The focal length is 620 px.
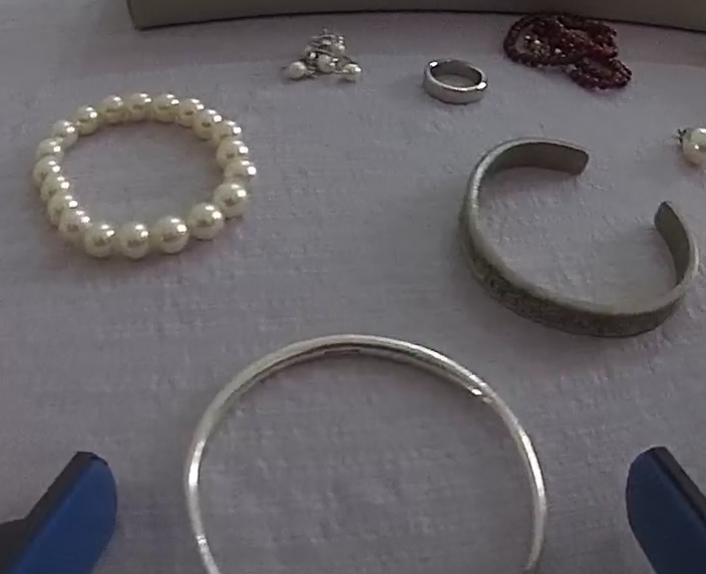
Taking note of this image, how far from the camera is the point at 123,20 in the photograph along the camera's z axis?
235 millimetres

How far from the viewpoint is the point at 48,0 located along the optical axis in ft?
0.836

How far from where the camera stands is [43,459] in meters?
0.116

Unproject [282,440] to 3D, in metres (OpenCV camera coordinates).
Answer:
(-0.015, 0.031, 0.123)

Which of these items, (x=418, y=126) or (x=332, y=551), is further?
(x=418, y=126)

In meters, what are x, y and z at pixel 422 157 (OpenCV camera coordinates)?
(0.021, -0.039, 0.179)

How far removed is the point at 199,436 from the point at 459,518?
0.178 ft

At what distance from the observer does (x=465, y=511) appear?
0.374ft

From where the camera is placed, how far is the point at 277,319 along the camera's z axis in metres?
0.141

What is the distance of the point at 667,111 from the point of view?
0.676ft

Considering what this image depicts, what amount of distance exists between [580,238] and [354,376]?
0.076 meters

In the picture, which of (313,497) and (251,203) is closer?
(313,497)

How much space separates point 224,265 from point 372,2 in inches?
5.64

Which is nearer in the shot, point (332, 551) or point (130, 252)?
point (332, 551)

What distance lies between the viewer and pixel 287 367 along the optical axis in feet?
0.438

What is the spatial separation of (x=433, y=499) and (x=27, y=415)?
9.0 cm

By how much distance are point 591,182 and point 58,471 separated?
16.4cm

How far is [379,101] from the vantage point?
19.6 centimetres

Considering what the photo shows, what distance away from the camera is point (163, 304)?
5.63 inches

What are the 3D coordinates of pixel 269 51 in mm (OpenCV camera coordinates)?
(-31, -87, 216)

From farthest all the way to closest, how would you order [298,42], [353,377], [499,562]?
[298,42] → [353,377] → [499,562]

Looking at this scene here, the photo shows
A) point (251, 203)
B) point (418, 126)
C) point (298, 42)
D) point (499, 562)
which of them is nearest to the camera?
point (499, 562)

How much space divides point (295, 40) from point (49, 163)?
105 millimetres
